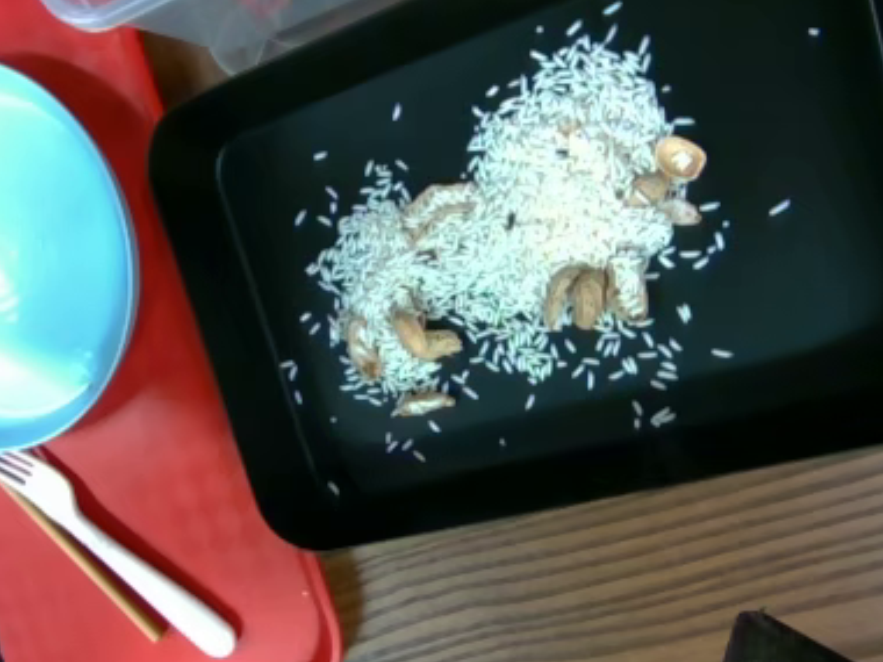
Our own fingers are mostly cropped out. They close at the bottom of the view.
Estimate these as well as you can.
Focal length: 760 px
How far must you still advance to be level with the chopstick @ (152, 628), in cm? Along the gripper's pointing direction, the chopstick @ (152, 628) lies ahead of the fingertips by 21.9 cm.
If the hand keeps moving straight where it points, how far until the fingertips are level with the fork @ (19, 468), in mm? Projected onto the approach axis, the distance from the fingertips to the fork @ (19, 468) comes to 257 mm.
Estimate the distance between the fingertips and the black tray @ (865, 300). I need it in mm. The gap from the gripper tips to the black tray @ (865, 300) is around 255 mm.
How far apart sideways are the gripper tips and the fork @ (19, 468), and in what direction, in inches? The side-to-side move that centers the gripper on the fork @ (19, 468) is 7.0 in left.
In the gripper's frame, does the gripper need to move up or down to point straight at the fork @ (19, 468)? For pointing at the fork @ (19, 468), the required vertical shift in the gripper's own frame is down.
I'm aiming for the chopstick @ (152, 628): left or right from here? Relative to my fingers, the chopstick @ (152, 628) is on my left.
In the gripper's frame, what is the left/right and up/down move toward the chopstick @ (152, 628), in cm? The alignment correction needed for the chopstick @ (152, 628) in the gripper's frame is 10.7 cm left and 20.6 cm down.
